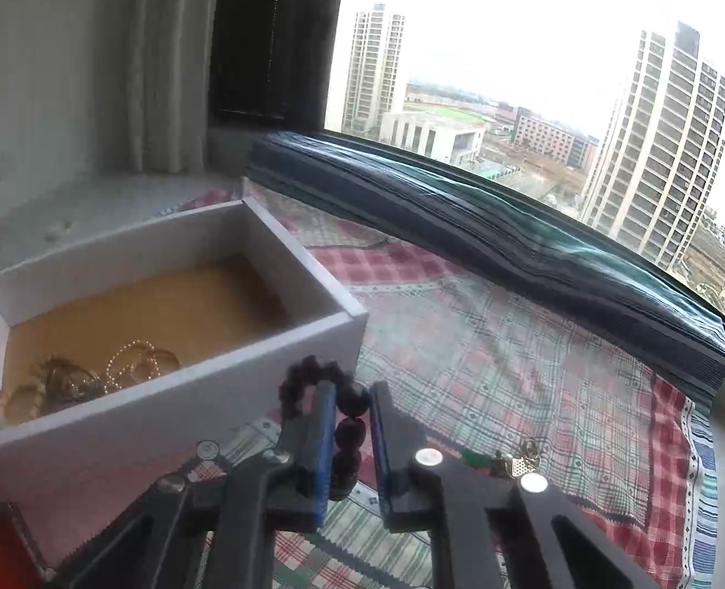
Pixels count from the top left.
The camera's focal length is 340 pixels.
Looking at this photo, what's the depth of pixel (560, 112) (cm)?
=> 54.2 cm.
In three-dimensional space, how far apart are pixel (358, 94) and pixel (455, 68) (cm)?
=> 25.7 cm.
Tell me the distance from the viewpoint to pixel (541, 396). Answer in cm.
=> 39.7 cm.
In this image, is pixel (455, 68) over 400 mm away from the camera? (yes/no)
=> Yes.
